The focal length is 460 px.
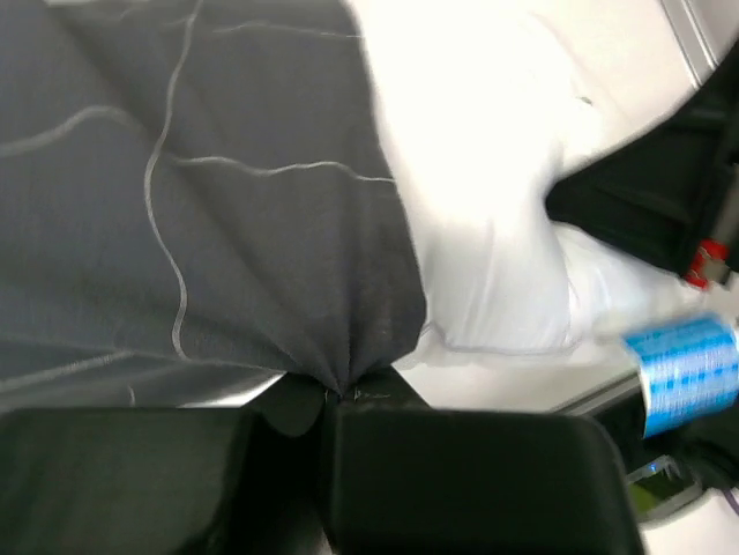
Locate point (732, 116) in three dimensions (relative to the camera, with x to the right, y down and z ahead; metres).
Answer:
(0.133, -0.060, 0.164)

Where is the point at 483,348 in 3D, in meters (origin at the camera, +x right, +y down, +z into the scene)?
(0.054, 0.032, 0.213)

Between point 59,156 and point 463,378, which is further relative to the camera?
point 463,378

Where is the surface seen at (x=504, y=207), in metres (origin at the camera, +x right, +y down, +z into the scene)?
(0.062, -0.034, 0.209)

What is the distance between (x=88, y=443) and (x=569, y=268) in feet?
0.721

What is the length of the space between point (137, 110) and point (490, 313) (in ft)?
0.639

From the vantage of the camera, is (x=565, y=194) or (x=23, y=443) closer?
(x=23, y=443)

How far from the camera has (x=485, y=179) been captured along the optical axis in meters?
0.211

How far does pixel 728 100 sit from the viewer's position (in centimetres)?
16.4

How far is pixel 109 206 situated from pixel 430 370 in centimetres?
31.4

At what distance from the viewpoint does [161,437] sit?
3.2cm

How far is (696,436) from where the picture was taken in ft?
1.204

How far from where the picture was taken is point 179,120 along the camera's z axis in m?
0.218

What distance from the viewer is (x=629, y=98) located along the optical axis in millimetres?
475

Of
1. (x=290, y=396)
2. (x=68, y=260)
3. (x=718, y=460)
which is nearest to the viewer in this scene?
(x=290, y=396)

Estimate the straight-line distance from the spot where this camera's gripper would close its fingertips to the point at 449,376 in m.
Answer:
0.308

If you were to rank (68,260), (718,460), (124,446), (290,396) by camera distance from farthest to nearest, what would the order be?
(718,460), (68,260), (290,396), (124,446)

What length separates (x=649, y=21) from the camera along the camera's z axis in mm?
485

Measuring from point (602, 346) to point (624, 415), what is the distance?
27.7 cm

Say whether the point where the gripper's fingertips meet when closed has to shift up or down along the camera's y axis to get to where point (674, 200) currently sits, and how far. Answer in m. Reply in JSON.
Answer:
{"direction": "up", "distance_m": 0.050}

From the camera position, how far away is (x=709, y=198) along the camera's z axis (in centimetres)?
17.4

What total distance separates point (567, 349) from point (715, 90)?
0.397 ft

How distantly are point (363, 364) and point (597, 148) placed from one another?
0.619 ft

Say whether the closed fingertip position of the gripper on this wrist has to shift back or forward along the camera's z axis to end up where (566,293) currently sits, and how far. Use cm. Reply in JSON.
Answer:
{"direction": "forward", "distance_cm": 6.4}

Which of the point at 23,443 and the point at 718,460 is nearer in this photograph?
the point at 23,443

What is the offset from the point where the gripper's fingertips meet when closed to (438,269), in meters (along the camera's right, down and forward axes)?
(0.037, -0.022, 0.052)

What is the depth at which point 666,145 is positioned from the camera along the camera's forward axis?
0.612ft
